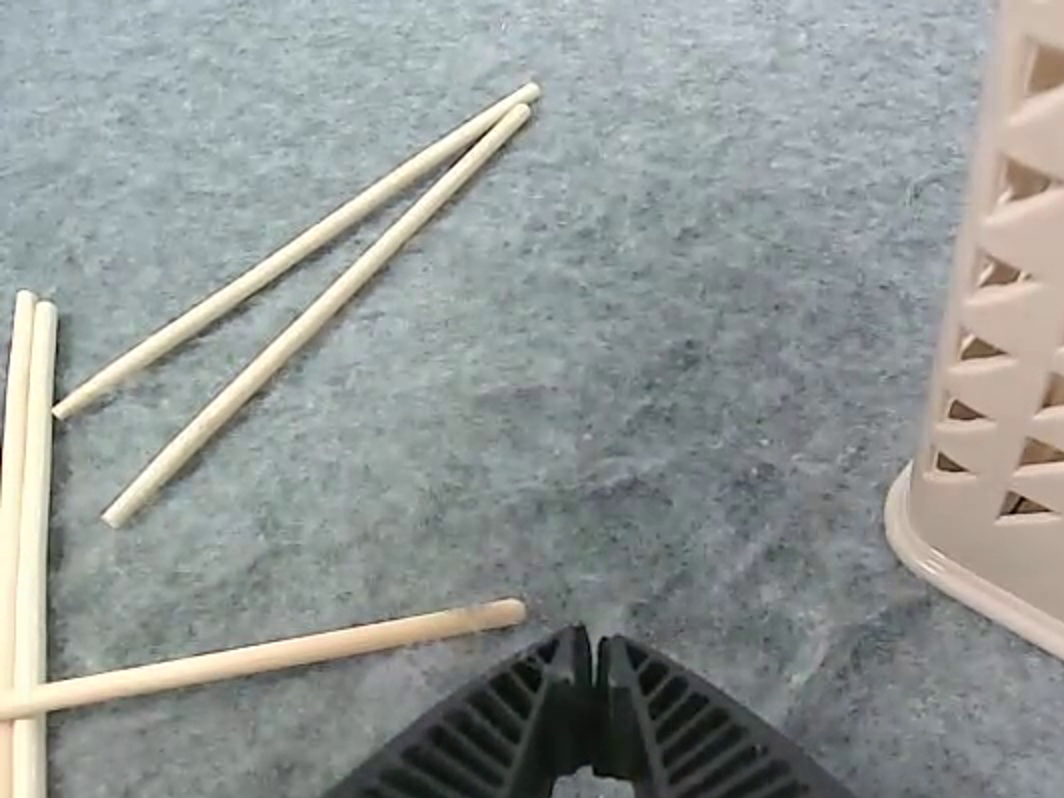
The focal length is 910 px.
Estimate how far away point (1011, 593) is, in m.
0.18
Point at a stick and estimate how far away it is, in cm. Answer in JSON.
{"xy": [411, 171], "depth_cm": 28.6}
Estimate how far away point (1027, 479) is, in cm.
15.8
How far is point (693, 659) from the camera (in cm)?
18.6
